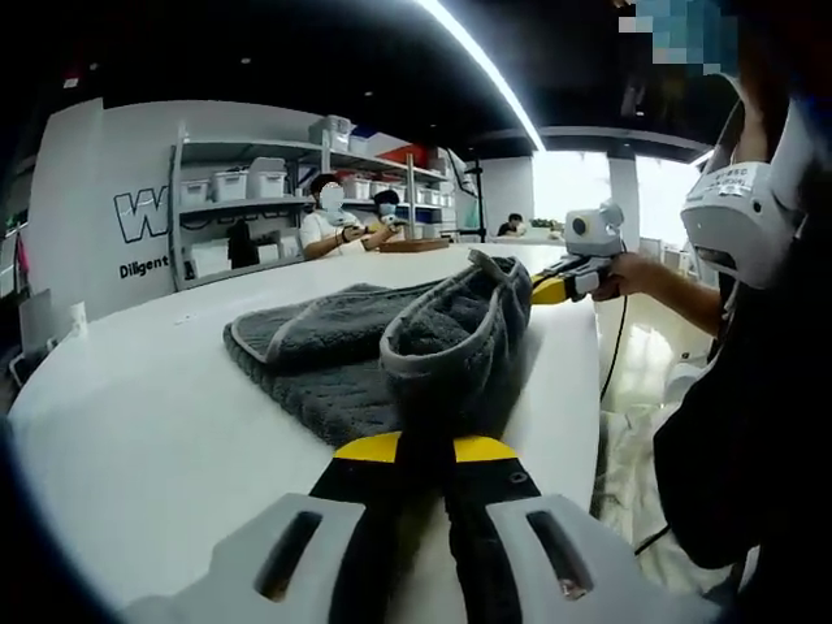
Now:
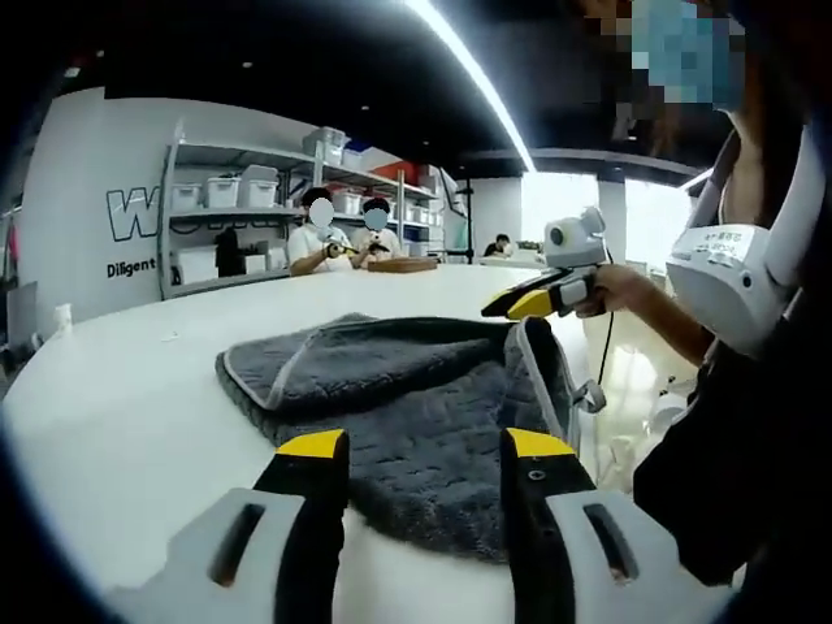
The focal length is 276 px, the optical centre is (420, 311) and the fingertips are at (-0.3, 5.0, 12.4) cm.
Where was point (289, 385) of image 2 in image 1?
[288, 338]
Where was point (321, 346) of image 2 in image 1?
[326, 309]
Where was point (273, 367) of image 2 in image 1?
[278, 331]
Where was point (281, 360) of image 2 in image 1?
[284, 321]
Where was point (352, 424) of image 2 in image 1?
[348, 373]
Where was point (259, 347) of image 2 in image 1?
[266, 316]
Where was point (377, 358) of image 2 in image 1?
[378, 313]
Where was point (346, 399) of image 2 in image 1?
[343, 349]
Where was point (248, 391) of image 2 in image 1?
[251, 351]
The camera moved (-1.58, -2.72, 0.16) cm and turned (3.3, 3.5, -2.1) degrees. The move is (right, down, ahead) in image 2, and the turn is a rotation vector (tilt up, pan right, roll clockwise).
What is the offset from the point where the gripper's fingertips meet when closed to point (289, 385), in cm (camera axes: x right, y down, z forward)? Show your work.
In image 1: (288, 338)
Lens distortion: too large to triangulate
Depth by eye: about 18.2 cm
Right of the camera: about -9.7 cm
Down from the camera: about 5.5 cm
Offset = (right, down, depth) - fingertips = (-9.7, 5.5, 18.2) - (-0.3, 5.0, 12.4) = (-9.4, 0.5, 5.8) cm
Between the fingers? no
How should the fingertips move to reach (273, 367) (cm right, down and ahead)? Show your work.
In image 1: (278, 331)
Lens distortion: too large to triangulate
Depth by eye: about 25.0 cm
Right of the camera: about -15.1 cm
Down from the camera: about 5.7 cm
Offset = (right, down, depth) - fingertips = (-15.1, 5.7, 25.0) - (-0.3, 5.0, 12.4) = (-14.8, 0.7, 12.6) cm
Between the fingers? no
